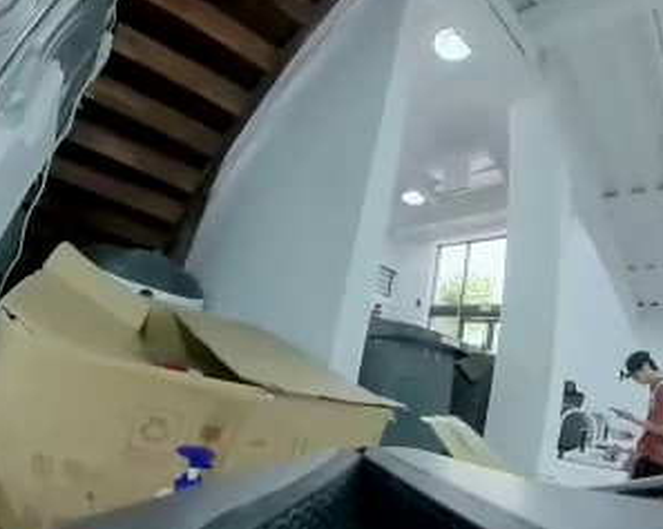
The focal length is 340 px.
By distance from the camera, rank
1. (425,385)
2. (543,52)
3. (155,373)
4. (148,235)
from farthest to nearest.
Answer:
(148,235)
(543,52)
(425,385)
(155,373)

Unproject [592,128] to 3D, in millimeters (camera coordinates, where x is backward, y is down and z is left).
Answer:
(-1899, -983, -1791)

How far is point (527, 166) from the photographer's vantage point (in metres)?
1.465

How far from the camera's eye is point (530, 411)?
3.556 ft

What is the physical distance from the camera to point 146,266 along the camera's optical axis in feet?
3.758

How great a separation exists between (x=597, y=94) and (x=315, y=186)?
1.947 metres

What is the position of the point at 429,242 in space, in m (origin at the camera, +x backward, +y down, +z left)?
(-4.432, -0.312, -1.323)

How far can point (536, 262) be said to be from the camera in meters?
1.278

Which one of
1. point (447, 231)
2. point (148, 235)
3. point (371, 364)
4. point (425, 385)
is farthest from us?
point (447, 231)

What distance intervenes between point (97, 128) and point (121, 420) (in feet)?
6.157

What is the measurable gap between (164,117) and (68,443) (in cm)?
174.8

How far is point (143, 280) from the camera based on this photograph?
1.111 meters

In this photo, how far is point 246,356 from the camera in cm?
54.5

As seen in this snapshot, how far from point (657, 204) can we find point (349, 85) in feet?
9.311

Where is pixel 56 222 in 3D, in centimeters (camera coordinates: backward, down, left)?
(-176.9, -28.4, 168.6)

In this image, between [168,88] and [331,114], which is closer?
[331,114]

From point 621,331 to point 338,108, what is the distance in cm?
596.7

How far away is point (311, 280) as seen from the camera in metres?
0.921

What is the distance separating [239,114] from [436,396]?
5.257 feet

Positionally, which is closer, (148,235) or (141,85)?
(141,85)

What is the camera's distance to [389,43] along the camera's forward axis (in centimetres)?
109.5

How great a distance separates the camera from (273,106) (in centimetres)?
194.5

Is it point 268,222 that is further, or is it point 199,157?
point 199,157
